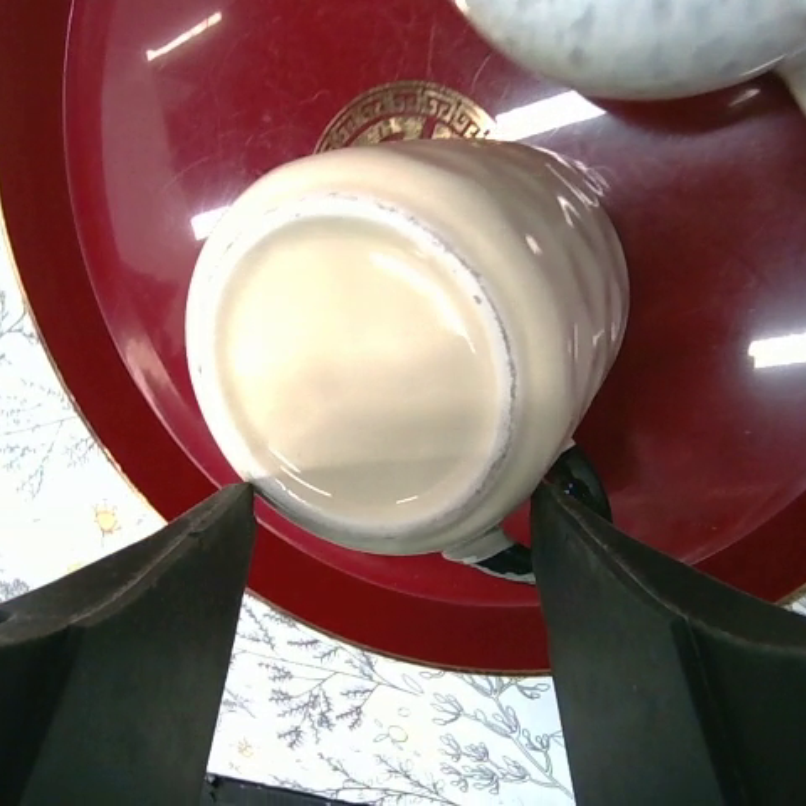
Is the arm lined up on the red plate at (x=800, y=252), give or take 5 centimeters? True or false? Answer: false
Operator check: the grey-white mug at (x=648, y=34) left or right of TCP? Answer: right
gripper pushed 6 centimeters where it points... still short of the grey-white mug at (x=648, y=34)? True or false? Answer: false
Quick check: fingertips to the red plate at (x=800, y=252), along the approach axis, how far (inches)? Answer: 2.1 inches
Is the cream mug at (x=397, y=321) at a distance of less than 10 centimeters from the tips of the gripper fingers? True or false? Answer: true
